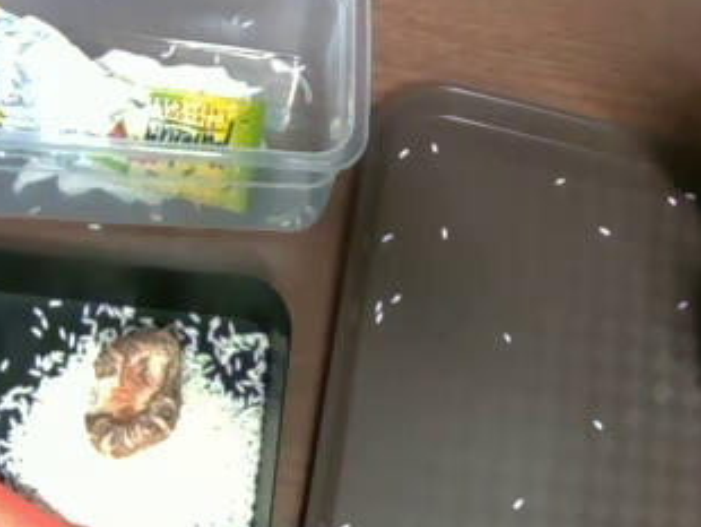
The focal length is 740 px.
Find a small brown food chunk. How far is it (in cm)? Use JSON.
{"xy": [132, 417], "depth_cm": 33.5}
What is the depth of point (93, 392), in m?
0.343
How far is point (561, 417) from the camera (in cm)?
40.9
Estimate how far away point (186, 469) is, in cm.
35.6
